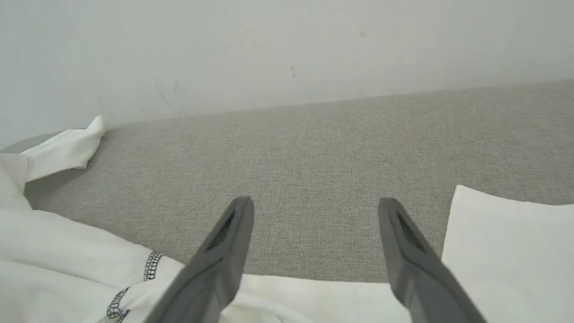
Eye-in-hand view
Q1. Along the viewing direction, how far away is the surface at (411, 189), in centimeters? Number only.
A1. 25.6

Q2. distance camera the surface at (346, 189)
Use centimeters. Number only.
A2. 27.3

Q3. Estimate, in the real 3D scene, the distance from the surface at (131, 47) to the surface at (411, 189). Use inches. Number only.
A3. 22.5

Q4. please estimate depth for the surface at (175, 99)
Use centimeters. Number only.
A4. 67.4

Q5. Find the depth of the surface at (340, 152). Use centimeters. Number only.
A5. 31.8

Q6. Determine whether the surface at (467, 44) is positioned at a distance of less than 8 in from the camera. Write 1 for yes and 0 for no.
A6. 0

